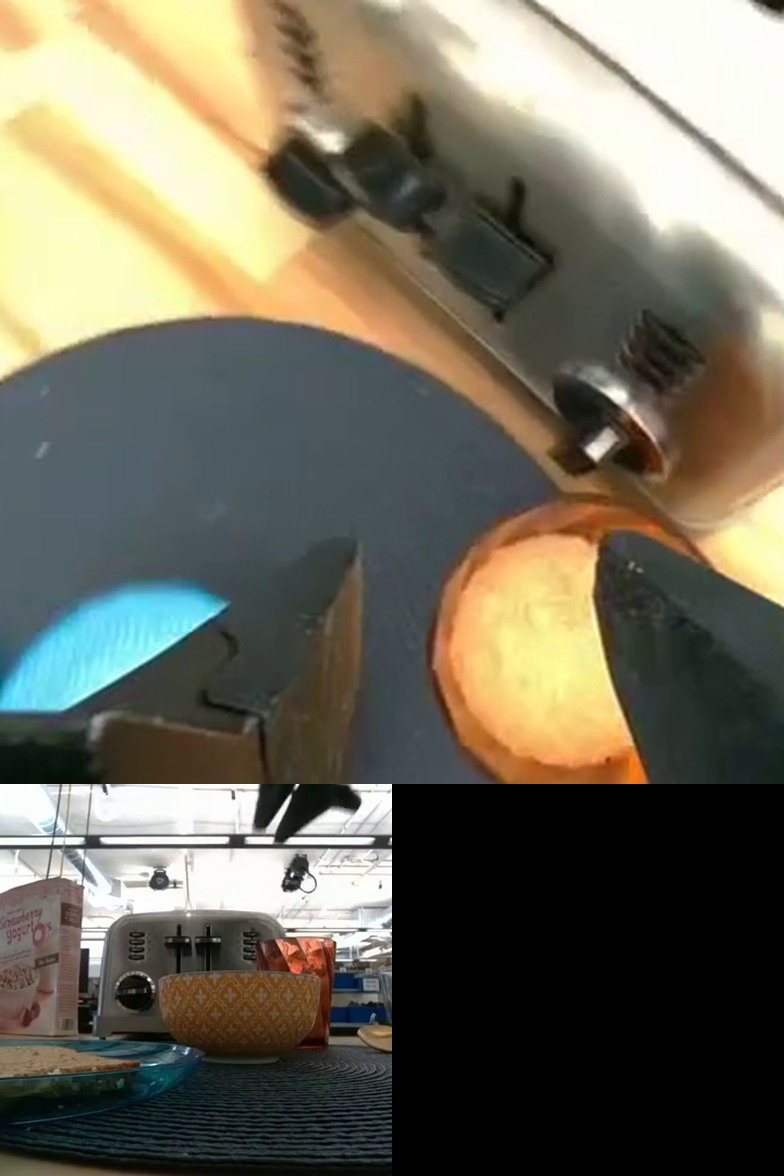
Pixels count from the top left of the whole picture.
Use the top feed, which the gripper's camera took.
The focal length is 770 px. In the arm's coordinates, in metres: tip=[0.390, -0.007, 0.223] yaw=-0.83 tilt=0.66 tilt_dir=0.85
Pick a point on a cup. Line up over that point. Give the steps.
Cup: at (537, 651)
Where the gripper would land: (485, 607)
Gap right in the picture ≈ 0.018 m
Gap up in the picture ≈ -0.013 m
Picture right, in the arm's axes = (cos(yaw), sin(yaw)) = (cos(-0.83), sin(-0.83)) = (0.675, -0.738)
Picture up, in the arm's axes = (-sin(yaw), cos(yaw)) = (0.738, 0.675)
Move = gap right * picture right + gap up * picture up = 0.018 * (0.675, -0.738) + (-0.013) * (0.738, 0.675) = (0.003, -0.022) m
Goal = tip + move = (0.390, -0.007) + (0.003, -0.022) = (0.393, -0.029) m
Distance to move = sqrt(0.003^2 + (-0.022)^2) = 0.022 m
Already lined up (within 0.02 m)? 0.022 >= 0.02, so no
